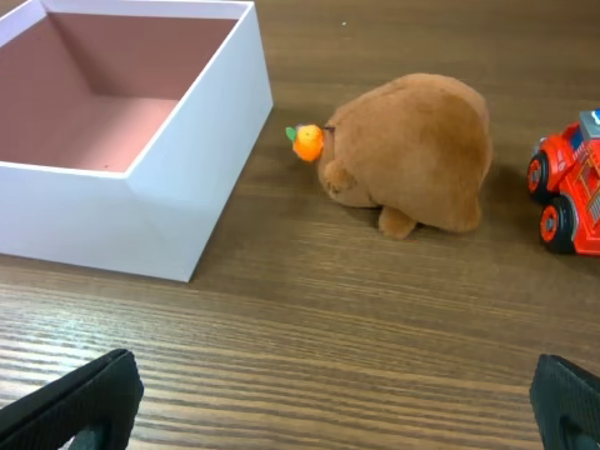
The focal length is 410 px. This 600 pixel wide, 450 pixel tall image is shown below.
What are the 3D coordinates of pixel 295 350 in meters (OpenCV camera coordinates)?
(-0.002, 0.069, 0.225)

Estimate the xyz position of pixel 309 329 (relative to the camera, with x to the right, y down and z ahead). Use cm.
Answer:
(0.6, 5.9, 23.2)

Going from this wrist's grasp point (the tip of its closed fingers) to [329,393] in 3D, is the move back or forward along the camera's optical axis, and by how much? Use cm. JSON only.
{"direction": "forward", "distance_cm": 11.4}

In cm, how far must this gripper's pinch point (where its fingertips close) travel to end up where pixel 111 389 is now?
4.7

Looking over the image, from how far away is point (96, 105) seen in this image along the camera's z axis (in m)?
0.400

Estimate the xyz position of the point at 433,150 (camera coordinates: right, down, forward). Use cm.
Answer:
(7.5, -4.2, 22.1)

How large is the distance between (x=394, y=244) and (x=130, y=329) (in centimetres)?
16.9

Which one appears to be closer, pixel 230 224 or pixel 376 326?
pixel 376 326

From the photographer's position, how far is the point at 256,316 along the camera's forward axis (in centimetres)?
24.1

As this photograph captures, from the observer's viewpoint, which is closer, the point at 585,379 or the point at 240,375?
the point at 585,379

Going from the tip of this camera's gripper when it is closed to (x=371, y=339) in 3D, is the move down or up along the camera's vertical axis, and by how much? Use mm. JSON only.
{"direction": "down", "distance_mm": 29}

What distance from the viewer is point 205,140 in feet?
0.857

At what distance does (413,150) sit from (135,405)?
18.2cm

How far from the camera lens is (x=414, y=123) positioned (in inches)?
8.69

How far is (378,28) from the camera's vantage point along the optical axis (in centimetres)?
45.7

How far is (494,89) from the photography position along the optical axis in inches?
14.22

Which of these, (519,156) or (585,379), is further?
(519,156)

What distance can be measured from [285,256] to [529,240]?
160 millimetres

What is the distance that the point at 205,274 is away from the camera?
0.868 feet

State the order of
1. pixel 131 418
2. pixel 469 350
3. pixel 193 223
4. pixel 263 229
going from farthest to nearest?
1. pixel 263 229
2. pixel 193 223
3. pixel 469 350
4. pixel 131 418

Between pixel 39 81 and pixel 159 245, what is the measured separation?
8.88 inches

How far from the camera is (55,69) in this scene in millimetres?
371

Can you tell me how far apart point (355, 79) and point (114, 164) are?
0.230 m

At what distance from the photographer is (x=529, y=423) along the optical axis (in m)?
0.187

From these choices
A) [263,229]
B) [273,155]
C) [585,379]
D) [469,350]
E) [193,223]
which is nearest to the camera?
[585,379]

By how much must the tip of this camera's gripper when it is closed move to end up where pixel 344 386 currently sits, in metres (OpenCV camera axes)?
(0.015, 0.050, 0.115)

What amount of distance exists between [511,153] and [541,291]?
12.5cm
